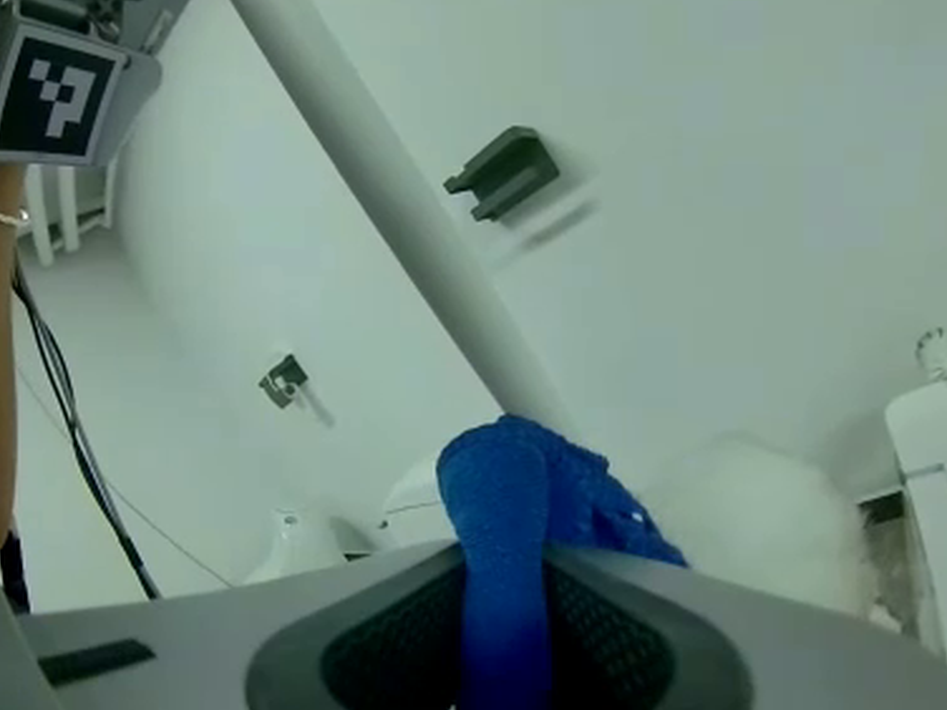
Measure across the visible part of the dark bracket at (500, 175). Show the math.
True span ≈ 14.9 cm
Endpoints: (474, 194), (542, 146)
Span in the image = √((542 − 474)² + (194 − 146)²) = 83 px
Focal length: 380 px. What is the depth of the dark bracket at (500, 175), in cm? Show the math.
Depth = focal length × true span ÷ span in the image = 380 × 14.9 ÷ 83 = 68.2 cm
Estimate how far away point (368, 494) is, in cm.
150.5
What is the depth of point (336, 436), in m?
1.395
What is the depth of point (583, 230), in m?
0.678
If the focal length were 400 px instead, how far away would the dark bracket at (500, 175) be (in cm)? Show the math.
Depth = focal length × true span ÷ span in the image = 400 × 14.9 ÷ 83 = 71.8 cm
